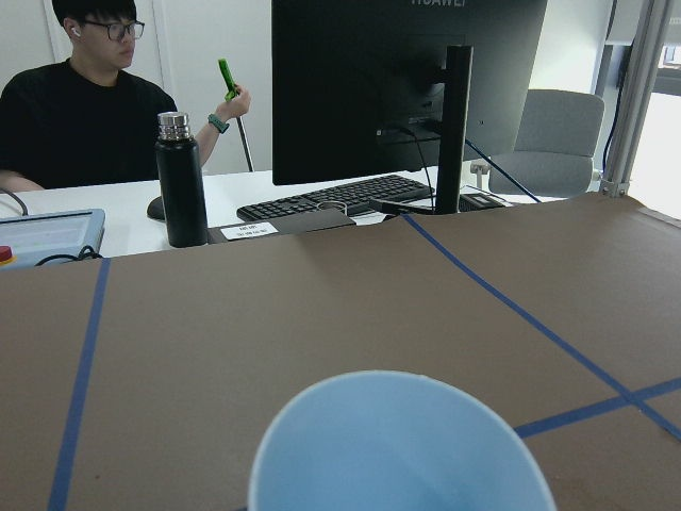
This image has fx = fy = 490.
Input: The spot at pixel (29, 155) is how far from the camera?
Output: It's 52.2in away.
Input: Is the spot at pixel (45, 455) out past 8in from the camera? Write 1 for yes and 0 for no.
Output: 1
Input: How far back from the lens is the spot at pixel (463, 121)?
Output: 30.0in.
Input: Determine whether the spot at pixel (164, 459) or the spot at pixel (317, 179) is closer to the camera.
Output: The nearer one is the spot at pixel (164, 459).
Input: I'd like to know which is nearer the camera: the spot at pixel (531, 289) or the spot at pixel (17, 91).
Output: Going with the spot at pixel (531, 289).
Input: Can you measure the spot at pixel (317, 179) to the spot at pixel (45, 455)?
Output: About 21.3in, straight-line.
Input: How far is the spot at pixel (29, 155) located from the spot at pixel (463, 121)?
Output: Around 46.4in.
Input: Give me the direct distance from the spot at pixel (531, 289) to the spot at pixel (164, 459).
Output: I get 15.6in.
